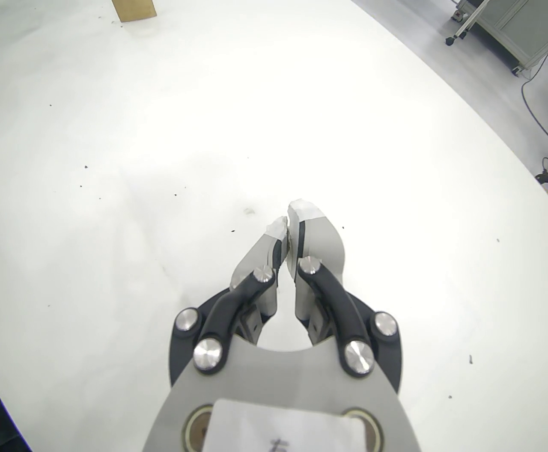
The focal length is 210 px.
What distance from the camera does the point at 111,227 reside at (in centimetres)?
16.6

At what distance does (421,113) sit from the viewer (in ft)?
0.856

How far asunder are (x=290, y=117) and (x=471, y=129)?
0.250 metres

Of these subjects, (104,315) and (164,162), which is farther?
(164,162)

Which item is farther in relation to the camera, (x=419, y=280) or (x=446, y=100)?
(x=446, y=100)

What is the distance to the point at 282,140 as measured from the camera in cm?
21.4

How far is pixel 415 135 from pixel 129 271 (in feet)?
1.081

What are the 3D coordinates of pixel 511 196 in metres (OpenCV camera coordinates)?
(0.290, -0.029, 0.246)

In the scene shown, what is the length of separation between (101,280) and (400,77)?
40.9 cm

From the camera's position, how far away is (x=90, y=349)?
14.0 centimetres

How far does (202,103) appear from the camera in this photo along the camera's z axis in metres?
0.215

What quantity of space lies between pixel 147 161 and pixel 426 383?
31.5cm

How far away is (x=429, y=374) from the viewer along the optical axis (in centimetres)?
17.1

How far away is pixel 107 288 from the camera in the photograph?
0.153m

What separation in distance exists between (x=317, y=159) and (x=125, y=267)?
0.199m

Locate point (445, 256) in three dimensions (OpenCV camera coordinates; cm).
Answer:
(16.5, 3.7, 20.5)

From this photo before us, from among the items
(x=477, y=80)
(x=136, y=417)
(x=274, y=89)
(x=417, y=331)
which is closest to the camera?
(x=136, y=417)

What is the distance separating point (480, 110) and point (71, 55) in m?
2.168

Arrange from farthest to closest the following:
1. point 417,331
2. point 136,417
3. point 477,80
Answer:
point 477,80 → point 417,331 → point 136,417

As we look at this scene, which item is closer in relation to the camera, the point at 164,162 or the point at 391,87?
the point at 164,162

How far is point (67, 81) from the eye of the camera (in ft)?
0.650

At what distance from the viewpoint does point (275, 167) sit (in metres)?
0.204

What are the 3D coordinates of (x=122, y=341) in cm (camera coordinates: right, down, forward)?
(-11.7, 9.1, 14.5)
